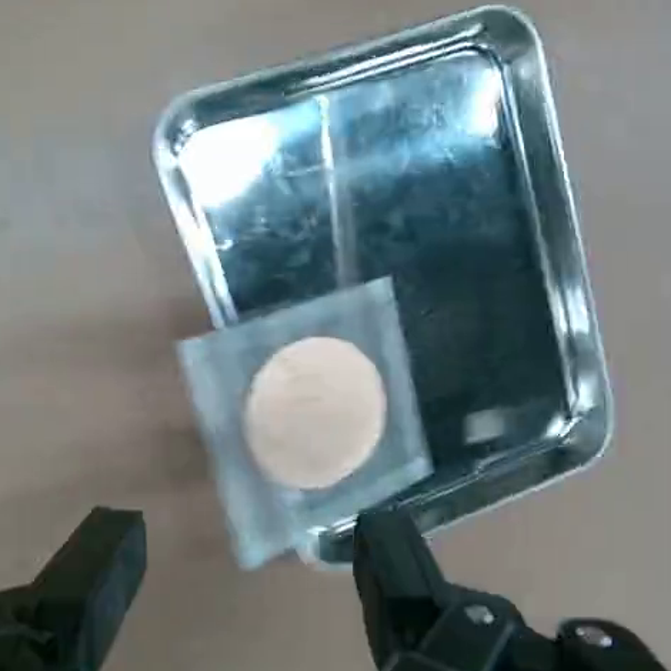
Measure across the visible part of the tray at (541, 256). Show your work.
True size ≈ 27.2 cm
Edges: (333, 52), (467, 512)
Size in the image = √((467 − 333)² + (512 − 52)²) = 479 px
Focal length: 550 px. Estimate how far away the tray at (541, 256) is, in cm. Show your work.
Distance = focal length × true size ÷ size in the image = 550 × 27.2 ÷ 479 = 31.2 cm
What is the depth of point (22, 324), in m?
0.279
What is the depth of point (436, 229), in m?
0.310
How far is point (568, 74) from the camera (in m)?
0.309
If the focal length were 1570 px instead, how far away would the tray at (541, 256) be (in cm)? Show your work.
Distance = focal length × true size ÷ size in the image = 1570 × 27.2 ÷ 479 = 89.2 cm
